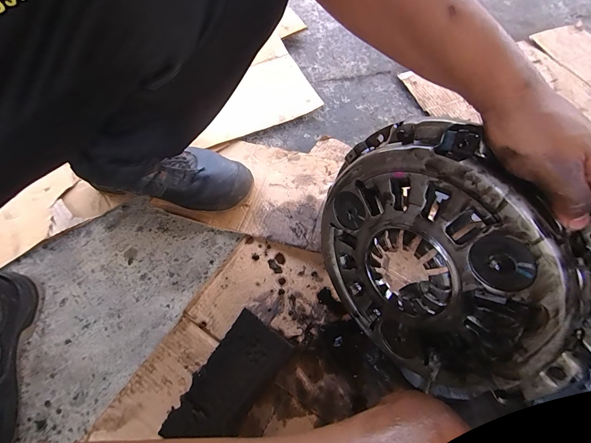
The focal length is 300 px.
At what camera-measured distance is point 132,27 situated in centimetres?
20.5

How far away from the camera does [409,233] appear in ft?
1.008

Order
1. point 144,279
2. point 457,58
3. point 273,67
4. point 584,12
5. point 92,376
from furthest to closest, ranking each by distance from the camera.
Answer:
point 584,12 → point 273,67 → point 144,279 → point 92,376 → point 457,58

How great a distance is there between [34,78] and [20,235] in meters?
0.432

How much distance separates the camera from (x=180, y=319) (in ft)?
1.530

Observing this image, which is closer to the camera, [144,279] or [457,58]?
[457,58]

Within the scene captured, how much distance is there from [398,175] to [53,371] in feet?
1.730

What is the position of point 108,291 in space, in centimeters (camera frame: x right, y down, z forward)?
(-29.5, 10.9, 48.9)

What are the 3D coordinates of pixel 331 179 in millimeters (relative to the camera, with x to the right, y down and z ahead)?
(68, -79, 560)

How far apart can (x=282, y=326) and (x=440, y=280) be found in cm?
24.8

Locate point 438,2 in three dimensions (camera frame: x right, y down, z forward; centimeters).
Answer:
(10.5, -16.0, 21.0)

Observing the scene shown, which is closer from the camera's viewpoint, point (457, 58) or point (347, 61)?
point (457, 58)

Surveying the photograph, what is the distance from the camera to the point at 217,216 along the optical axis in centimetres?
54.4

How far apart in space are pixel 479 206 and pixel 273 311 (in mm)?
323

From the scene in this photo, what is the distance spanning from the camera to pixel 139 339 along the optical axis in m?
0.456

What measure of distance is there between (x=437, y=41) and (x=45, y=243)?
63.8 centimetres

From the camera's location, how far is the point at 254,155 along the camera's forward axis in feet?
1.973

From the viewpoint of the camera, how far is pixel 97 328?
0.463 metres

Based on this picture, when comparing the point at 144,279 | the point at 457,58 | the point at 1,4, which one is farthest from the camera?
the point at 144,279

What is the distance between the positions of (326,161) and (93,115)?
382 millimetres

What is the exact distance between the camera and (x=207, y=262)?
0.510 metres

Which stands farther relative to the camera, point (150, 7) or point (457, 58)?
point (457, 58)

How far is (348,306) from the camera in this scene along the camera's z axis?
43.0 centimetres
